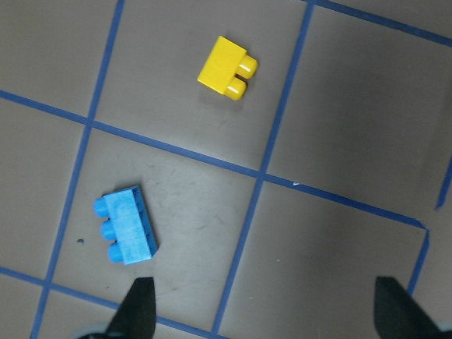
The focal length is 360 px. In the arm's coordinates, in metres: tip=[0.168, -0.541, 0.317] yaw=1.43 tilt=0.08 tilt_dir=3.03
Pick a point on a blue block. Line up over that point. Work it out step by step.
Blue block: pixel (127, 226)
Spot straight below the gripper: (251, 187)
Offset right in the image ≈ -0.161 m
Offset up in the image ≈ -0.043 m
Image right, in the arm's axes = (cos(yaw), sin(yaw)) = (cos(1.43), sin(1.43)) = (0.140, 0.990)
Image up, in the arm's axes = (-sin(yaw), cos(yaw)) = (-0.990, 0.140)
Move = offset right × image right + offset up × image up = -0.161 × (0.140, 0.990) + (-0.043) × (-0.990, 0.140) = (0.020, -0.165) m
New position = tip + move = (0.168, -0.541) + (0.020, -0.165) = (0.188, -0.706) m
Distance to move = √(0.020² + (-0.165)²) = 0.166 m
Already lined up (within 0.02 m)? 0.166 ≥ 0.02, so no
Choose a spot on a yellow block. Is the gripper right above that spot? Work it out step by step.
Yellow block: pixel (227, 60)
Spot straight below the gripper: (251, 187)
Offset right in the image ≈ -0.026 m
Offset up in the image ≈ 0.162 m
Image right, in the arm's axes = (cos(yaw), sin(yaw)) = (cos(1.43), sin(1.43)) = (0.140, 0.990)
Image up, in the arm's axes = (-sin(yaw), cos(yaw)) = (-0.990, 0.140)
Move = offset right × image right + offset up × image up = -0.026 × (0.140, 0.990) + 0.162 × (-0.990, 0.140) = (-0.164, -0.003) m
New position = tip + move = (0.168, -0.541) + (-0.164, -0.003) = (0.004, -0.544) m
Distance to move = √((-0.164)² + (-0.003)²) = 0.164 m
Lined up (within 0.02 m)? 0.164 ≥ 0.02, so no
